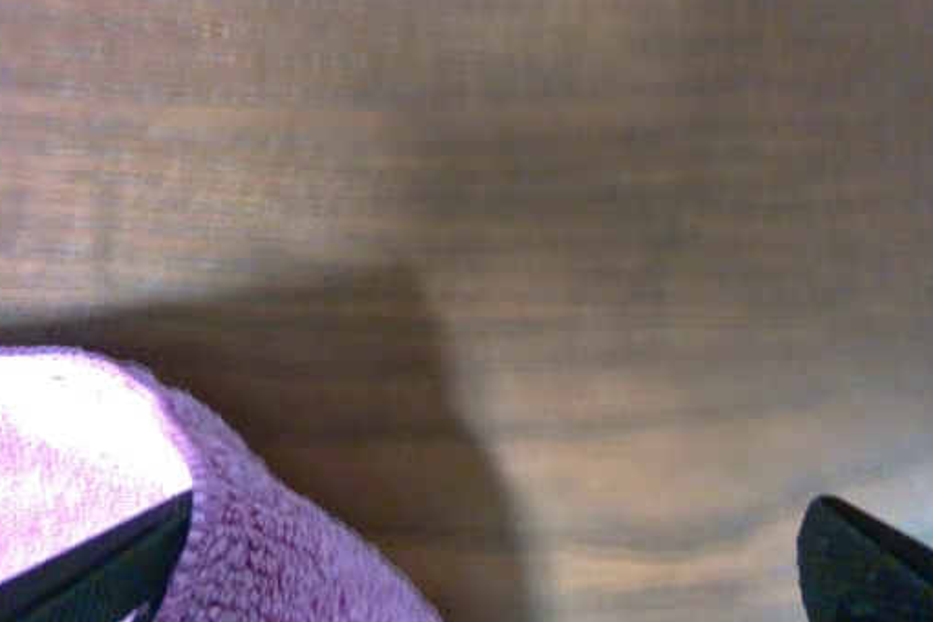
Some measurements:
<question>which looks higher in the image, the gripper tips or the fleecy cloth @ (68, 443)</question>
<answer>The fleecy cloth @ (68, 443).</answer>
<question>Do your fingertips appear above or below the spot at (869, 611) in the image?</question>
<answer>Above.</answer>
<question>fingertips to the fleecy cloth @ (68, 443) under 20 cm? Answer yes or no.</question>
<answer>Yes.</answer>
